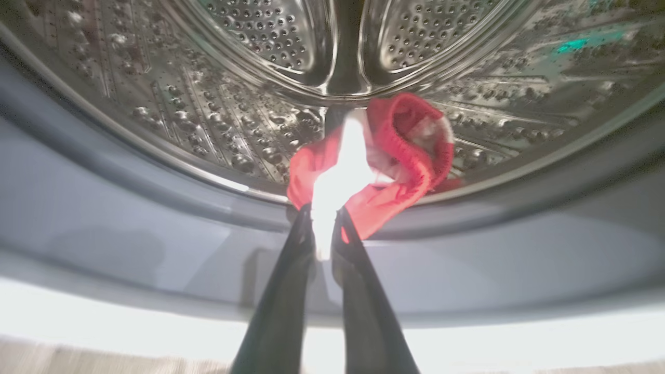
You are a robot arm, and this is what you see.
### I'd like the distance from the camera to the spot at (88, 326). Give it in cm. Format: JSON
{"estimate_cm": 16.8}

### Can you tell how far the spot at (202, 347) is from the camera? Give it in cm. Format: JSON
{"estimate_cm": 19.8}

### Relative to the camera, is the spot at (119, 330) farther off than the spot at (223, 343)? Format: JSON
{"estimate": false}

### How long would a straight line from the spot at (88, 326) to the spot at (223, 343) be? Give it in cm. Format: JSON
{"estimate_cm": 9.4}

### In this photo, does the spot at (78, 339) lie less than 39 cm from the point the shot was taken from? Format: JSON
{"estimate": true}

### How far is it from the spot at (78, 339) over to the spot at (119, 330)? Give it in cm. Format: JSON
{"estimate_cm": 2.6}

